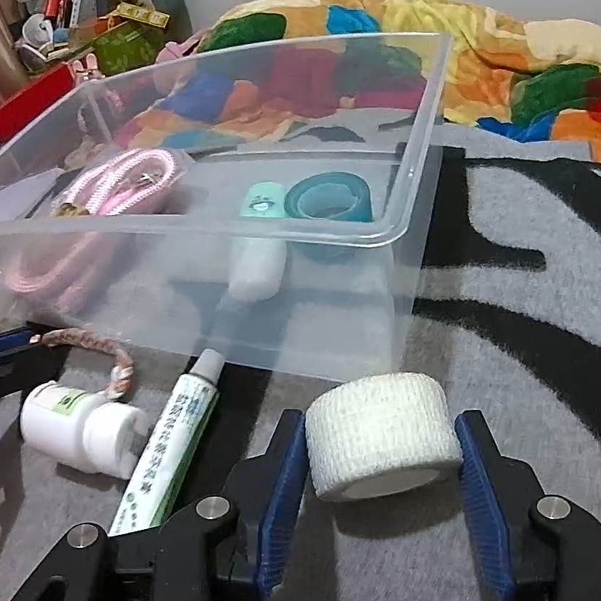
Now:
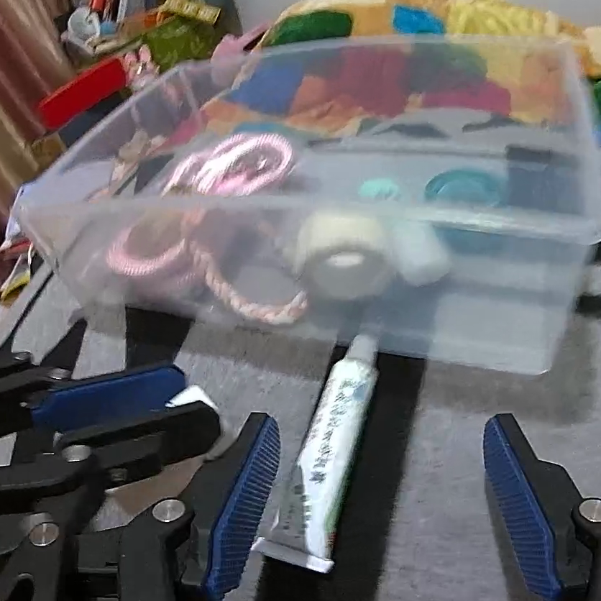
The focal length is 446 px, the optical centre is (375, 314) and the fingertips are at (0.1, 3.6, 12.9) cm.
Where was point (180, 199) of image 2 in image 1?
[62, 220]
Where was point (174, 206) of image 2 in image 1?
[55, 228]
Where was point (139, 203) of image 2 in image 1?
[28, 225]
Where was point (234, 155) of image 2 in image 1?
[122, 170]
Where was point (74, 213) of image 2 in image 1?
out of view
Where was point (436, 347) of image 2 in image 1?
[283, 359]
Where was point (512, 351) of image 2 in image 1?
[356, 363]
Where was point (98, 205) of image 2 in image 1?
[1, 226]
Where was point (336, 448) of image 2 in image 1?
[164, 461]
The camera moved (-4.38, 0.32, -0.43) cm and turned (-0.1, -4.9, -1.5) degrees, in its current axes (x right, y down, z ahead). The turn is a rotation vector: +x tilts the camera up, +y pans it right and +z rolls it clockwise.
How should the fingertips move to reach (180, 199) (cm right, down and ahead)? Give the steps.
Match in image 1: (62, 220)
Lens distortion: too large to triangulate
Depth ≈ 13.2 cm
Right of the camera ≈ -6.4 cm
Down from the camera ≈ -3.8 cm
Offset = (right, down, depth) - fingertips = (-6.4, -3.8, 13.2) - (0.1, 3.6, 12.9) = (-6.5, -7.4, 0.3) cm
Between the fingers? no
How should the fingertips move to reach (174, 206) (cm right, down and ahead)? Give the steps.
Match in image 1: (55, 228)
Lens distortion: too large to triangulate
Depth ≈ 13.2 cm
Right of the camera ≈ -6.6 cm
Down from the camera ≈ -3.5 cm
Offset = (right, down, depth) - fingertips = (-6.6, -3.5, 13.2) - (0.1, 3.6, 12.9) = (-6.7, -7.1, 0.3) cm
Between the fingers? no
